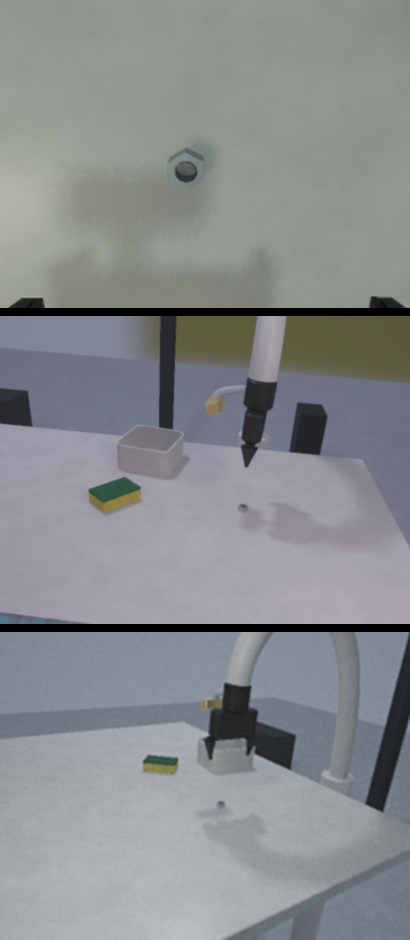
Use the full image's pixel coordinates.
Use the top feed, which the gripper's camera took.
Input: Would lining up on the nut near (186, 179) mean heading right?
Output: nope
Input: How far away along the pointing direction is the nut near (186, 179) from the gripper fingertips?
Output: Around 4.5 inches forward.
